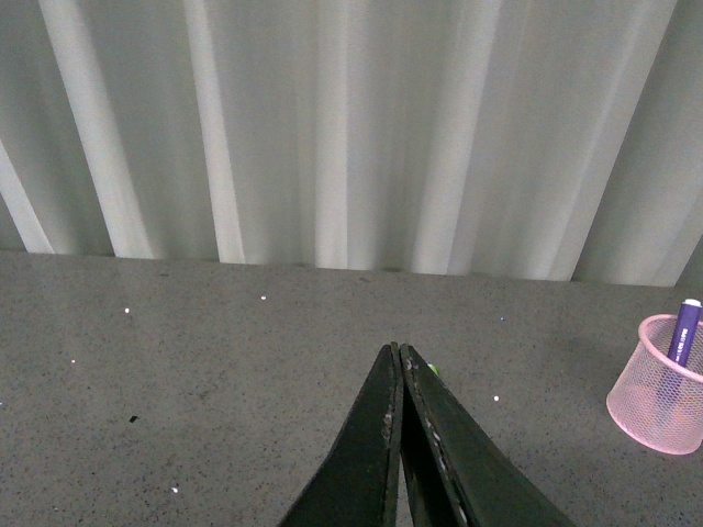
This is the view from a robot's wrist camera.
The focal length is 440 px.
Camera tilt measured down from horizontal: 29°
